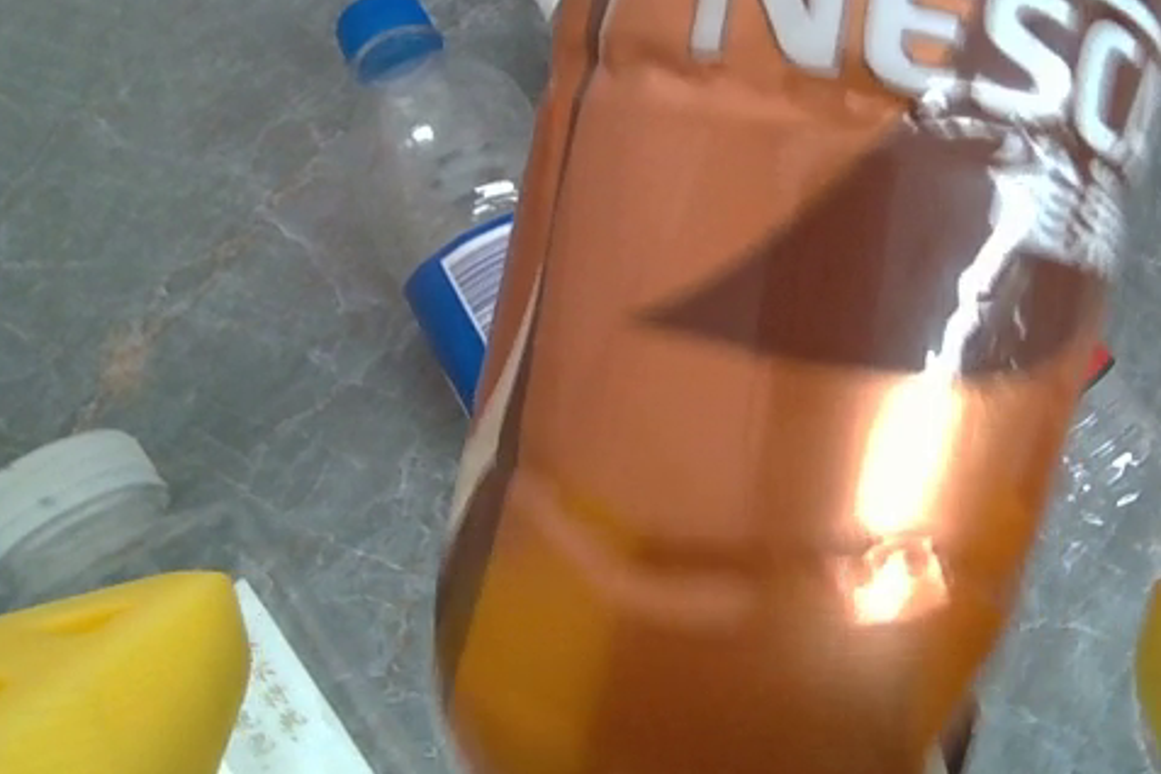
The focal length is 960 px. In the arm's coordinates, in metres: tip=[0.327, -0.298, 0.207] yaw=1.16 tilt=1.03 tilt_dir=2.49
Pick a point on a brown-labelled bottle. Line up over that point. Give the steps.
Brown-labelled bottle: at (860, 81)
Spot straight below the gripper: (689, 619)
Offset right in the picture ≈ -0.005 m, after correcting for the viewing angle (in raw pixels, the point is right of the landing spot)
Offset up in the picture ≈ 0.026 m
Picture right, in the arm's axes = (cos(yaw), sin(yaw)) = (cos(1.16), sin(1.16)) = (0.399, 0.917)
Picture up, in the arm's axes = (-sin(yaw), cos(yaw)) = (-0.917, 0.399)
Move = offset right * picture right + offset up * picture up = -0.005 * (0.399, 0.917) + 0.026 * (-0.917, 0.399) = (-0.026, 0.006) m
Goal = tip + move = (0.327, -0.298) + (-0.026, 0.006) = (0.301, -0.292) m
Distance to move = sqrt((-0.026)^2 + 0.006^2) = 0.027 m
Lined up already (within 0.02 m)? 0.027 >= 0.02, so no
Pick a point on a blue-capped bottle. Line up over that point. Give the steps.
Blue-capped bottle: at (441, 127)
Spot straight below the gripper: (689, 619)
Offset right in the picture ≈ -0.023 m
Offset up in the picture ≈ 0.163 m
Picture right, in the arm's axes = (cos(yaw), sin(yaw)) = (cos(1.16), sin(1.16)) = (0.399, 0.917)
Picture up, in the arm's axes = (-sin(yaw), cos(yaw)) = (-0.917, 0.399)
Move = offset right * picture right + offset up * picture up = -0.023 * (0.399, 0.917) + 0.163 * (-0.917, 0.399) = (-0.159, 0.044) m
Goal = tip + move = (0.327, -0.298) + (-0.159, 0.044) = (0.168, -0.254) m
Distance to move = sqrt((-0.159)^2 + 0.044^2) = 0.165 m
Lined up already (within 0.02 m)? 0.165 >= 0.02, so no
